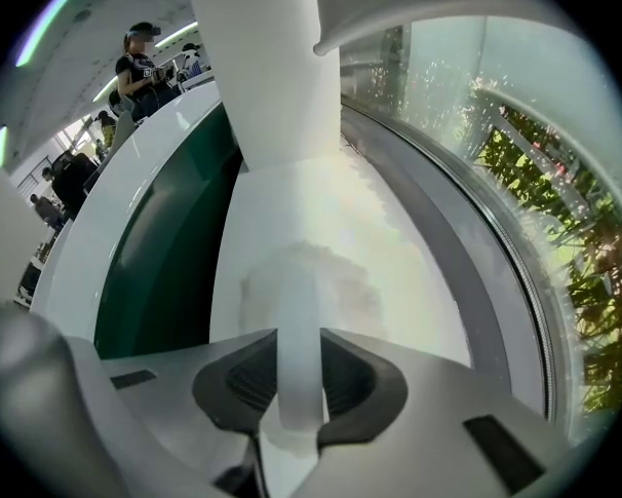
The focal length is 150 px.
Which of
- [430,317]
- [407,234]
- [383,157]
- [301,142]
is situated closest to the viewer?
[430,317]

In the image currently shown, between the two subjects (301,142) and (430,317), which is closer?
(430,317)

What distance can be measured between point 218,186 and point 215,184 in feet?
0.036

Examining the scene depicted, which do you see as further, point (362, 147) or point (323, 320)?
point (362, 147)

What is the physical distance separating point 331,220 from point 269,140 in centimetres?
20.1

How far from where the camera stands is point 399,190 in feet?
0.678

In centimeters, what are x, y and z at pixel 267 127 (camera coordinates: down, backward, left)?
(-21.9, -23.1, 7.7)

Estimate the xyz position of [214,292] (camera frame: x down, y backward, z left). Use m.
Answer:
(0.053, -0.167, 0.119)

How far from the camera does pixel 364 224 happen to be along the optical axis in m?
0.199

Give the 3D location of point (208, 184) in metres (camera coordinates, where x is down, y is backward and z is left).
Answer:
(-0.132, -0.266, 0.207)

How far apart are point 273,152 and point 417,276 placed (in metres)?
0.316

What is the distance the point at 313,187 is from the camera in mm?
245

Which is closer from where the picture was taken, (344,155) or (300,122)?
(300,122)

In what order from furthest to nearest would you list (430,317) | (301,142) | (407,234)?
(301,142) → (407,234) → (430,317)

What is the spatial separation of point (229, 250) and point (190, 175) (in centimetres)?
15.7

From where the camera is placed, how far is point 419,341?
0.130 meters

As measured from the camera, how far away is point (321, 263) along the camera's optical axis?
0.576 feet

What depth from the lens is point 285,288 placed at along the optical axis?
0.538 ft

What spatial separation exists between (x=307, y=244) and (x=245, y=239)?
0.283 feet

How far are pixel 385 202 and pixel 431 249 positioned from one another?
0.302ft

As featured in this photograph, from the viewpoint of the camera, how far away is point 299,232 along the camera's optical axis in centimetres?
20.1

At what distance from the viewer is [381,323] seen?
13.8cm

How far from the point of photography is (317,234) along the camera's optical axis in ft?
0.644
